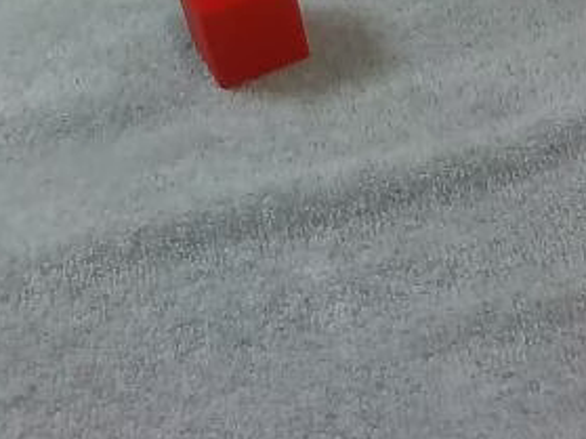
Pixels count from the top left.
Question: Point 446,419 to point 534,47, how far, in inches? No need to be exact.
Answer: roughly 7 in

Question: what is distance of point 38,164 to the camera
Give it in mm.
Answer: Depth: 486 mm.

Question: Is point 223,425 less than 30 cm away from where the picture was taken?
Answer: no

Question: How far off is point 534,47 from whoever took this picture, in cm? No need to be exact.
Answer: 48 cm, roughly.

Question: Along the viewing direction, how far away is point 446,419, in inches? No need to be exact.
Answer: Roughly 15 in.

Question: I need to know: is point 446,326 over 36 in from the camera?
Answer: no

